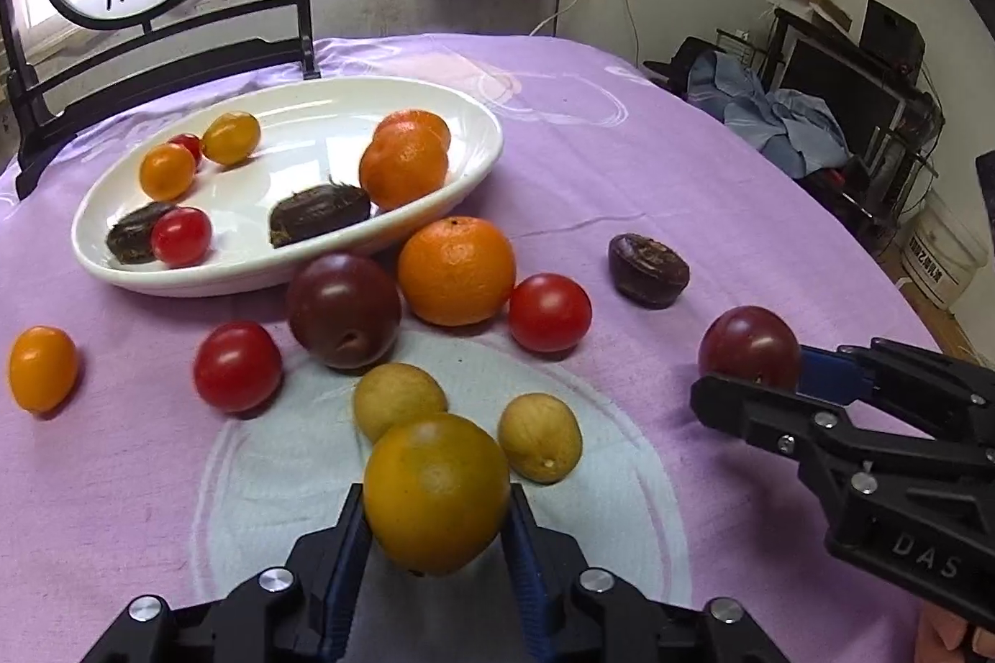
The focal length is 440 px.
> For the shortest reach from an image edge to the dark plum, should the arm enter from the right or left edge?
[A] left
[B] right
[A]
> If the brown wrinkled fruit near (647, 270) and the big yellow-orange fruit near (433, 490) were lined up directly in front of the lens without changing how far each is from it, which would stay fully visible, the brown wrinkled fruit near (647, 270) or the big yellow-orange fruit near (433, 490)?
[A] the big yellow-orange fruit
[B] the brown wrinkled fruit
[A]
> A crop window starts centred on the image; to bring it closer to the dark plum, should it slide right or left?
[A] right
[B] left
[B]
> Would the brown wrinkled fruit near (647, 270) need a longer hook than the big yellow-orange fruit near (433, 490) to pull it in to the camera?
[A] no
[B] yes
[B]
> If you cropped inward from the right edge of this photo, which would be cut off first, the brown wrinkled fruit near (647, 270) or the big yellow-orange fruit near (433, 490)?
[A] the brown wrinkled fruit
[B] the big yellow-orange fruit
[A]
